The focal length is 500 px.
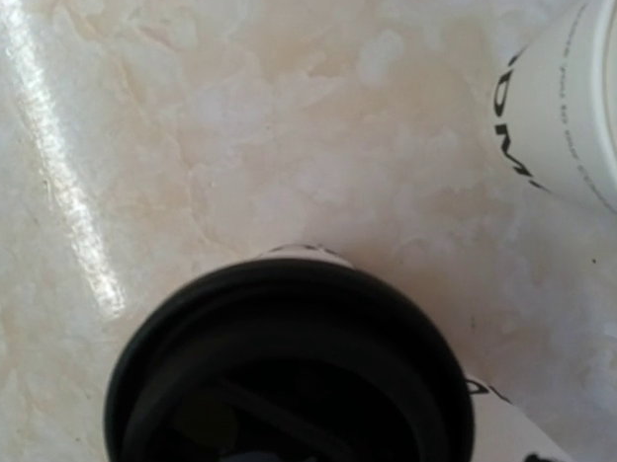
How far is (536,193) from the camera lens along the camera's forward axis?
0.21 meters

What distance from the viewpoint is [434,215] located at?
21.4 cm

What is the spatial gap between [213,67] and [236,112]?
2.2 centimetres

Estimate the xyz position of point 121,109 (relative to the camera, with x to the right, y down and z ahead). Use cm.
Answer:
(-8.2, -5.3, 20.9)

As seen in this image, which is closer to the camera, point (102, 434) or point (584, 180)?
point (584, 180)

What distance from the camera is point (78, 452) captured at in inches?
9.21

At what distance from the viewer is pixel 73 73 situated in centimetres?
20.7

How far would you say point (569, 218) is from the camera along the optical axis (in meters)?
0.21

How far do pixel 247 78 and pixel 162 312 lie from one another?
0.410 feet

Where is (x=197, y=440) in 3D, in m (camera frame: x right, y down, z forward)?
(-0.024, 0.045, 0.102)

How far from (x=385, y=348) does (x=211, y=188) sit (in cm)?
13.5

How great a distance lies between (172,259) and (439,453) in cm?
15.2

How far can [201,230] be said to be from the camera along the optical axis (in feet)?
0.71

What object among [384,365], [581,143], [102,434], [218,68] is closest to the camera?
[384,365]

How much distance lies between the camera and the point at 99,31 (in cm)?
20.4

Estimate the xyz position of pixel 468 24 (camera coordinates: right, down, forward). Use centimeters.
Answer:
(6.9, -8.9, 20.2)

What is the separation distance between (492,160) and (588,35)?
0.10 metres

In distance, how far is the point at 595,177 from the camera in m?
0.12

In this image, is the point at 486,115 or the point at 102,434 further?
the point at 102,434

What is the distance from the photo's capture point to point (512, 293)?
0.22 metres

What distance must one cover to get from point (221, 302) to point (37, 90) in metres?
0.16

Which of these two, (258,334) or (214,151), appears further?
(214,151)

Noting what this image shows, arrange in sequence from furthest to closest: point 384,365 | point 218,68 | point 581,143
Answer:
1. point 218,68
2. point 581,143
3. point 384,365
